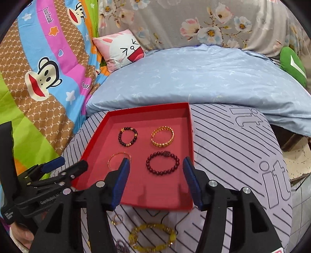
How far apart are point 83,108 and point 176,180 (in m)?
0.502

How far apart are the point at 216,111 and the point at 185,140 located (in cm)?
13.7

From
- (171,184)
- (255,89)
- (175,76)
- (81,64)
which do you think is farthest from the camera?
(81,64)

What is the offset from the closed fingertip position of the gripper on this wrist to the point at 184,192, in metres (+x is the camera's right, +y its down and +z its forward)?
(0.048, 0.070, 0.057)

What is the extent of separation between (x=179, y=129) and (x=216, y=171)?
0.136 metres

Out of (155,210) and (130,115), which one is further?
(130,115)

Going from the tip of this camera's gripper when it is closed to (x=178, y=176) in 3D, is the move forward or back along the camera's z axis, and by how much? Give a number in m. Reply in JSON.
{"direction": "forward", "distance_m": 0.081}

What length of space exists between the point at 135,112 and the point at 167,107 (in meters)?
0.089

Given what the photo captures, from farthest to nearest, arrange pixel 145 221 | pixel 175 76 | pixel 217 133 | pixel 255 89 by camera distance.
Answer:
pixel 175 76 → pixel 255 89 → pixel 217 133 → pixel 145 221

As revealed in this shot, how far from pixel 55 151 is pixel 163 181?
0.395 meters

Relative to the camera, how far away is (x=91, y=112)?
50.6 centimetres

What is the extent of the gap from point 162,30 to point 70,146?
1.047 meters

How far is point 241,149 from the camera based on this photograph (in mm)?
210

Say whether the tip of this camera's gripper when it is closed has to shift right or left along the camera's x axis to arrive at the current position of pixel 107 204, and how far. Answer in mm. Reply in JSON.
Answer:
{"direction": "left", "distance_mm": 33}

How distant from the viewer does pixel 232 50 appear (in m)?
0.653

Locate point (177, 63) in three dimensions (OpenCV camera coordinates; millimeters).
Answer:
(114, -366, 576)

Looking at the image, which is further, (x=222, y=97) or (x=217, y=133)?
(x=222, y=97)

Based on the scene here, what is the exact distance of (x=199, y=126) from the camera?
0.285 metres

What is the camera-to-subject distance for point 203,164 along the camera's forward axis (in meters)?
0.214

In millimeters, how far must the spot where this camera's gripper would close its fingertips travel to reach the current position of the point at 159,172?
101

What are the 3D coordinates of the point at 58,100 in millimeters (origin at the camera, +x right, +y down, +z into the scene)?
(-389, -121, 353)

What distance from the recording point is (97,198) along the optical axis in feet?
0.200

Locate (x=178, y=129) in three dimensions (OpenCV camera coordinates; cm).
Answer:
(5.6, -0.2, 29.3)

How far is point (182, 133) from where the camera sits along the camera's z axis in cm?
28.3

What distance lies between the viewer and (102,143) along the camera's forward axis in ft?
1.024

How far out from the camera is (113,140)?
1.051 feet
